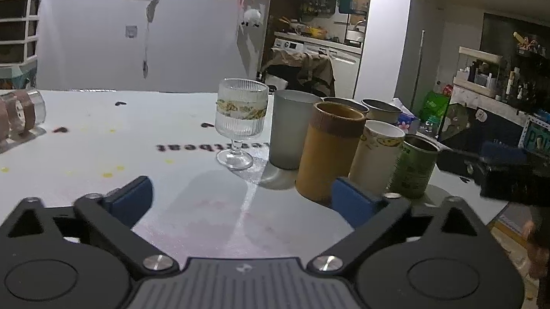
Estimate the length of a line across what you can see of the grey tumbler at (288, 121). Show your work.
Real span ≈ 12.6 cm
Endpoints: (274, 165), (299, 91)
Span in the image = sqrt((299 - 274)^2 + (165 - 91)^2) = 78 px
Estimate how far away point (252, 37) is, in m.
1.43
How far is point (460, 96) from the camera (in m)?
1.41
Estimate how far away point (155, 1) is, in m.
1.21
